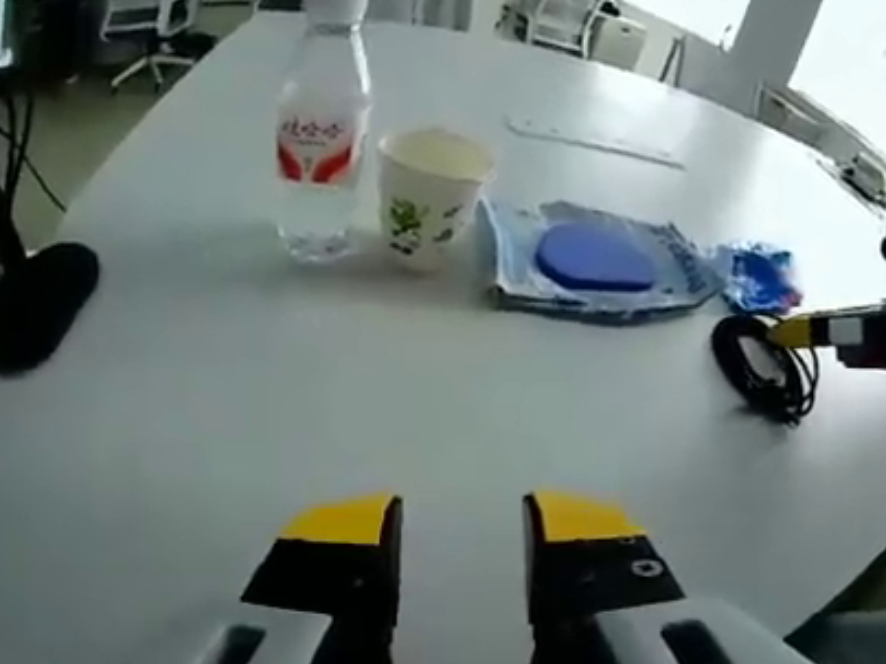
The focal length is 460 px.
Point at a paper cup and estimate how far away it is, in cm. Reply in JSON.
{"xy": [433, 193], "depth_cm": 26.5}
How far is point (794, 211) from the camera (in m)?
0.664
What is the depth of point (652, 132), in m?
0.714
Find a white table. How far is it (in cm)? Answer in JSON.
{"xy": [297, 430], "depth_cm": 21.0}
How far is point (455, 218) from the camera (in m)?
0.284
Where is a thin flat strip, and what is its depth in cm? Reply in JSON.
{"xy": [593, 139], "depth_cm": 59.0}
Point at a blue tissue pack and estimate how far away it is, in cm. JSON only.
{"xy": [762, 277], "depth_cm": 40.5}
